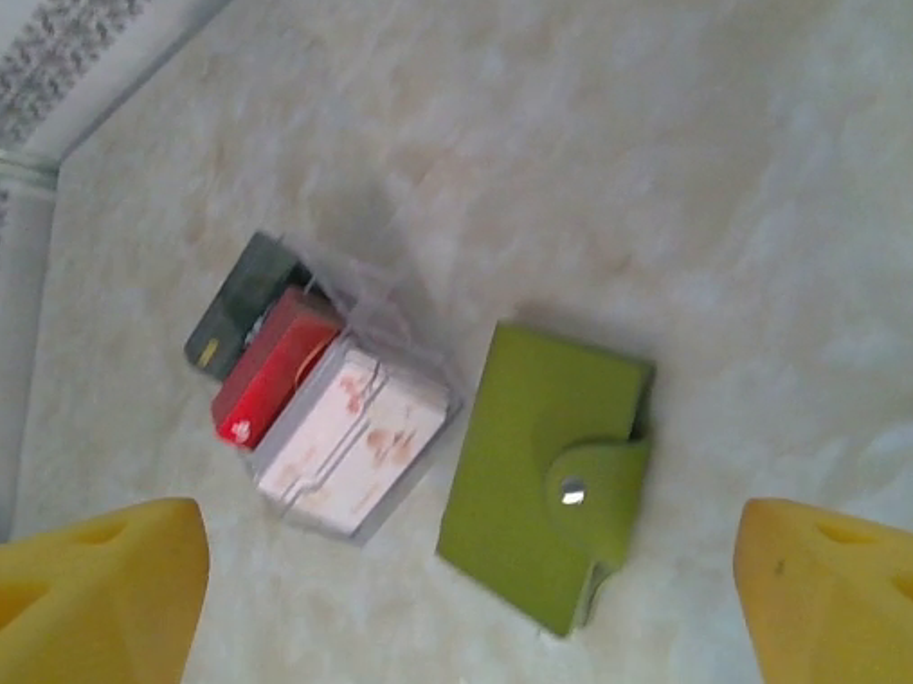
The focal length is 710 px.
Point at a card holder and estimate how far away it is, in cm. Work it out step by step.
Location: (539, 476)
Edge pixels: (515, 607), (588, 345)
Size in pixels = √((588 - 515)² + (607 - 345)²) = 272 px
Physical size ≈ 10.5 cm
Depth = focal length · physical size / size in pixels = 710 · 10.5 / 272 = 27.4 cm
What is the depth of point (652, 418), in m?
0.271
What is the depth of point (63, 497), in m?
0.636
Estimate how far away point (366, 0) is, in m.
0.467
